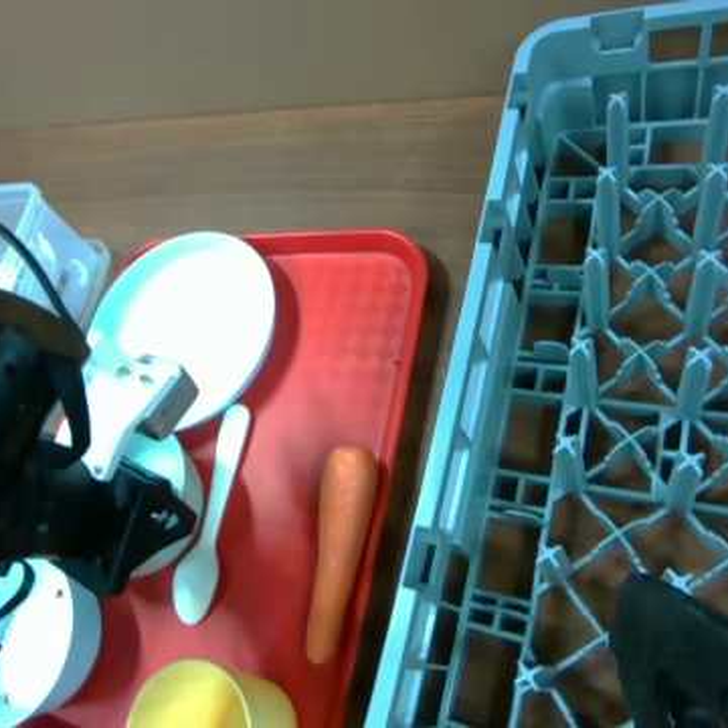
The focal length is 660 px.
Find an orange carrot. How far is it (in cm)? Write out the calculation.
Pixel: (350, 482)
Endpoints: (324, 661), (354, 447)
Apparent size = sqrt((354 - 324)**2 + (661 - 447)**2) = 216 px
Actual size ~ 12.8 cm
Depth = focal length * actual size / apparent size = 660 * 12.8 / 216 = 39.1 cm
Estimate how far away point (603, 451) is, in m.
0.375
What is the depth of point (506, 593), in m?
0.369
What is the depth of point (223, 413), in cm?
50.5
